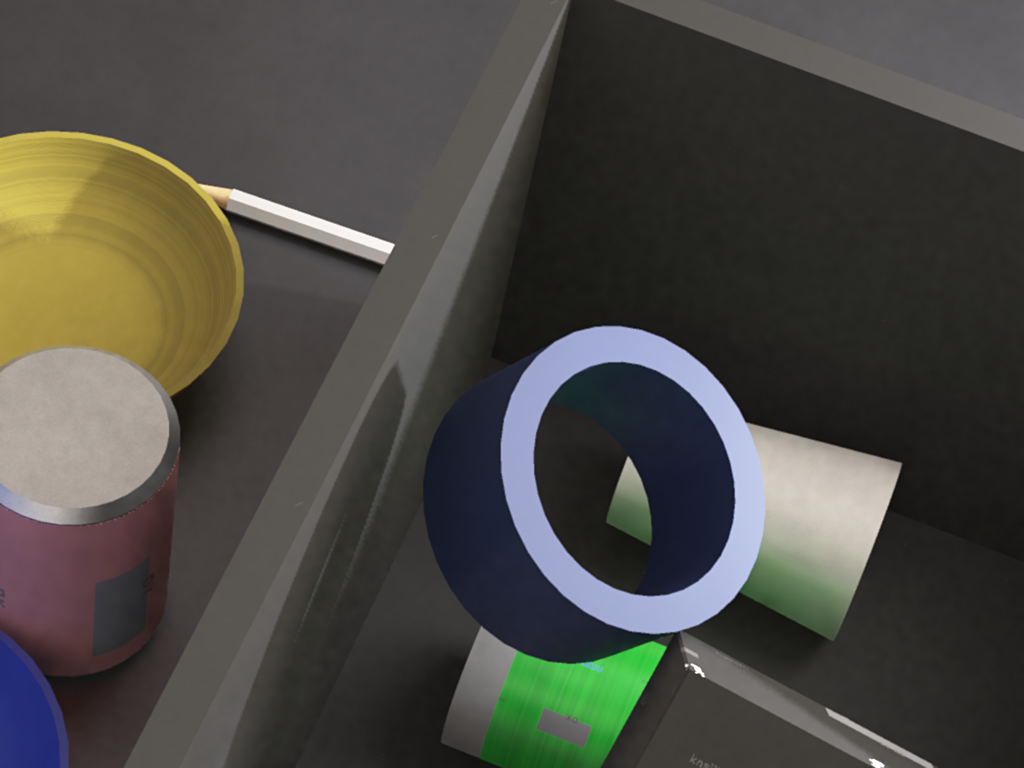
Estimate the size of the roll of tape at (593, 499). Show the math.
True size ≈ 11.0 cm
Endpoints: (443, 575), (745, 423)
Size in pixels = √((745 - 443)² + (575 - 423)²) = 338 px
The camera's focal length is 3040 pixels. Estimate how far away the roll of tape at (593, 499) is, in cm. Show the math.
Depth = focal length × true size / size in pixels = 3040 × 11.0 / 338 = 98.9 cm
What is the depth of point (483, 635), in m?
1.064
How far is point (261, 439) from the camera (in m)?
1.175
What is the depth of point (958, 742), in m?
1.136
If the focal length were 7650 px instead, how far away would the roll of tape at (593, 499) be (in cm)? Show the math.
Depth = focal length × true size / size in pixels = 7650 × 11.0 / 338 = 249.0 cm
